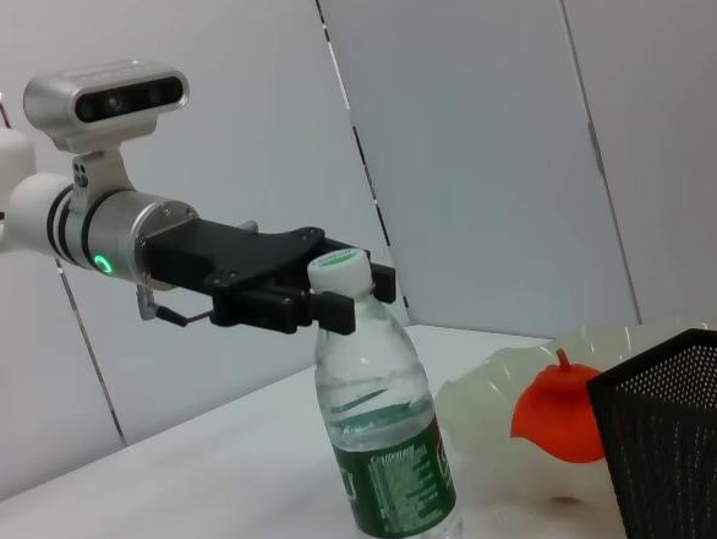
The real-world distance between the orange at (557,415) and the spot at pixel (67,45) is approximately 0.677m.
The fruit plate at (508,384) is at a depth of 0.581m.
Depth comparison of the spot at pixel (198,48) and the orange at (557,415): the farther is the spot at pixel (198,48).
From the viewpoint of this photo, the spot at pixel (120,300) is 0.871m away.
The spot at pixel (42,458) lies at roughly 0.838m from the camera.
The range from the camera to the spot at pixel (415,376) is 0.390m.
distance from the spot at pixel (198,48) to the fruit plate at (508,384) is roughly 0.571m
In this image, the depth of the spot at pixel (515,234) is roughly 0.786m.
